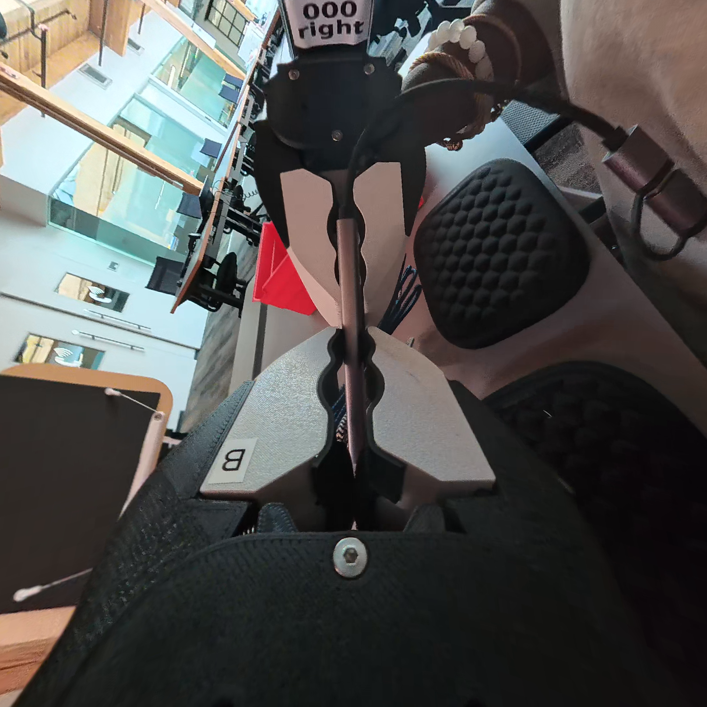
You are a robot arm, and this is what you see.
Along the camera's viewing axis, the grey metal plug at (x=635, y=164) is 0.137 m out.
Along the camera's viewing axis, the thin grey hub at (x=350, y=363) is 0.128 m out.
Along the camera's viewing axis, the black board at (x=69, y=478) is 0.413 m out.
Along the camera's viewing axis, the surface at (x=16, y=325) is 3.737 m out.
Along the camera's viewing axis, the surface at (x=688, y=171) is 0.144 m out.
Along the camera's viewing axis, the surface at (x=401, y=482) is 0.067 m out.
